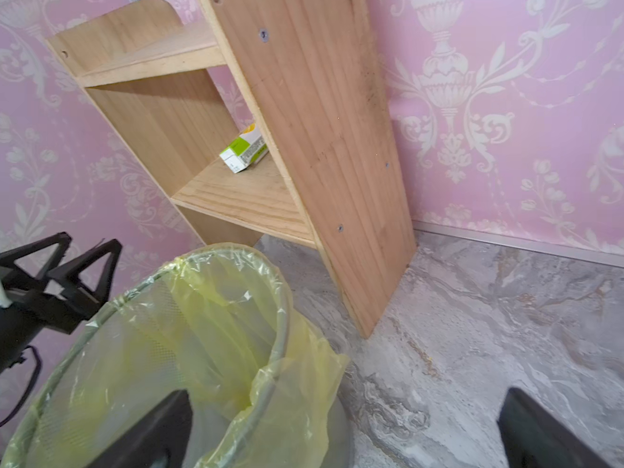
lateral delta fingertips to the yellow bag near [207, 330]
left by 0.162 meters
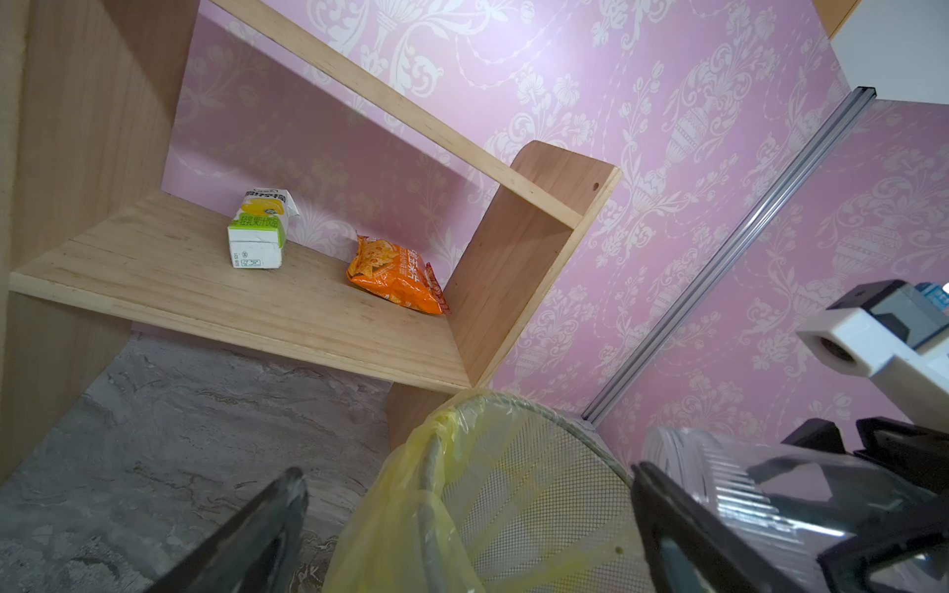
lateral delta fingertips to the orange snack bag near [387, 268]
left by 0.108 meters
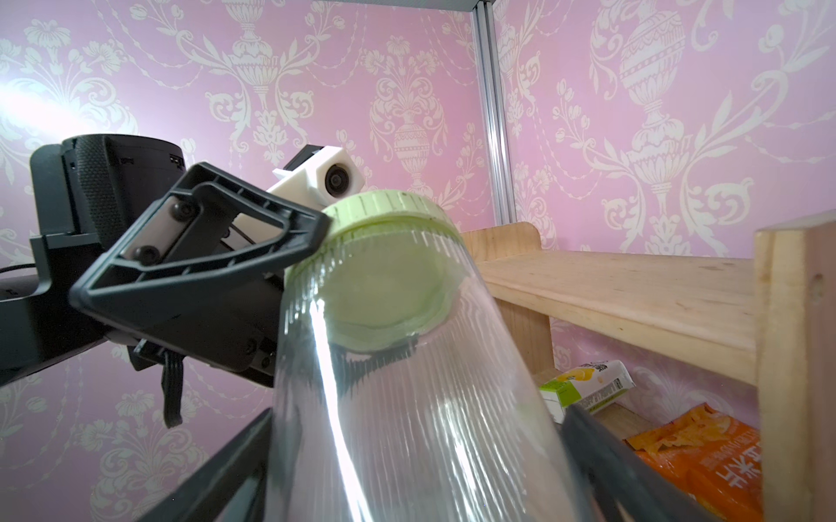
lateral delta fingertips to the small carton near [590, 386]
right by 0.240 meters
